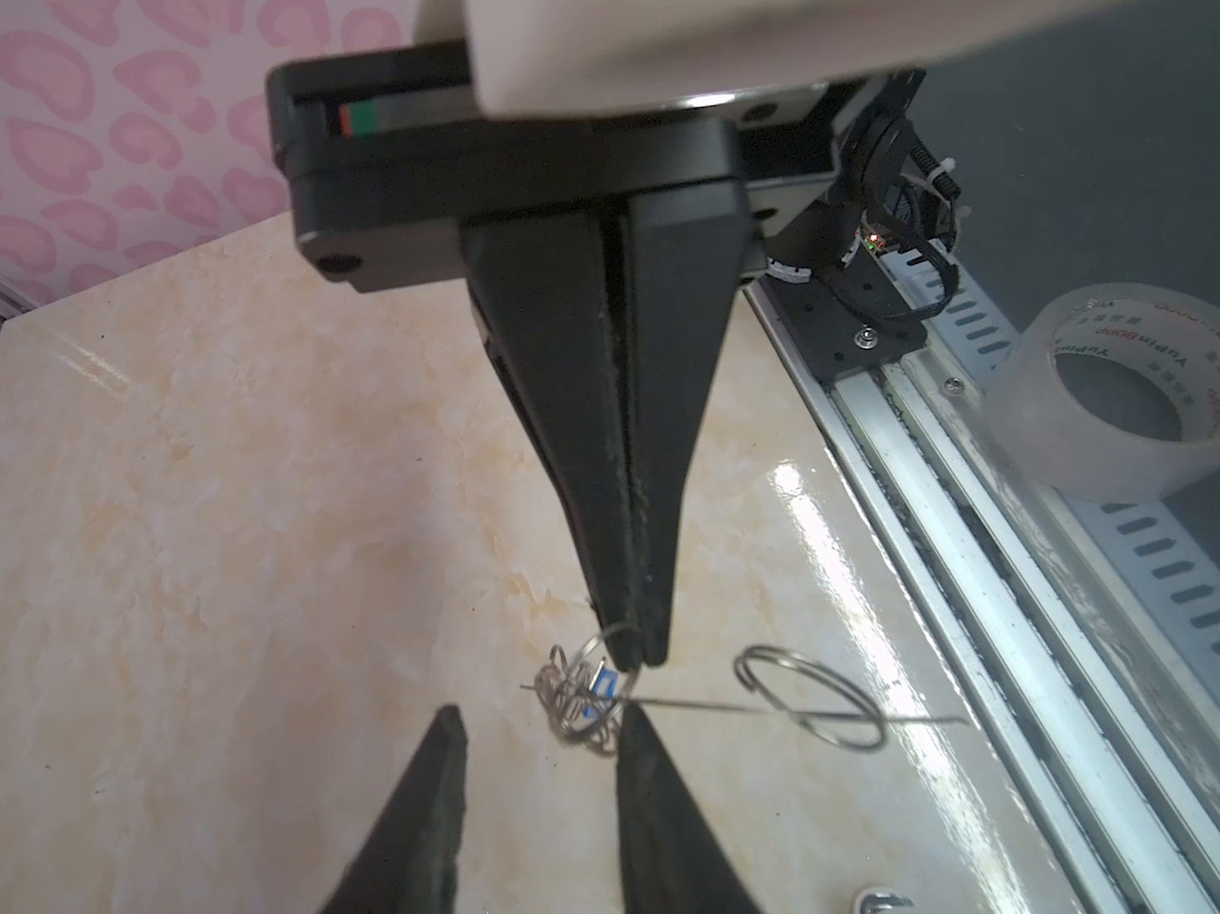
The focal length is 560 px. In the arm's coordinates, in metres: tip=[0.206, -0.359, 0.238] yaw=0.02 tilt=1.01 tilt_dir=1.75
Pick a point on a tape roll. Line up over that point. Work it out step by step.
Tape roll: pixel (1143, 327)
Going straight down, the gripper lands at: (638, 754)
Offset right in the image ≈ 0.289 m
Offset up in the image ≈ 0.183 m
Image right, in the arm's axes = (cos(yaw), sin(yaw)) = (cos(0.02), sin(0.02)) = (1.000, 0.020)
Image up, in the arm's axes = (-sin(yaw), cos(yaw)) = (-0.020, 1.000)
Move = offset right × image right + offset up × image up = 0.289 × (1.000, 0.020) + 0.183 × (-0.020, 1.000) = (0.285, 0.189) m
Target = tip + move = (0.206, -0.359) + (0.285, 0.189) = (0.491, -0.170) m
Length of the move = √(0.285² + 0.189²) = 0.342 m
Lined up to begin with (within 0.02 m)? 0.342 ≥ 0.02, so no
